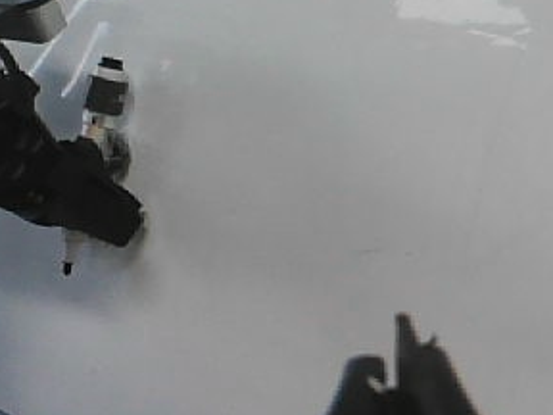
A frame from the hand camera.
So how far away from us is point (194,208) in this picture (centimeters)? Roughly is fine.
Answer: 57 cm
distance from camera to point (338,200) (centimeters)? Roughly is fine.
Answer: 51 cm
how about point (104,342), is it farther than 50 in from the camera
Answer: no
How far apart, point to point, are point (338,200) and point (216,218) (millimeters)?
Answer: 90 mm
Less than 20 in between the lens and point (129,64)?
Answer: no
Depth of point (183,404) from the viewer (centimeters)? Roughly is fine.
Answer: 59 cm
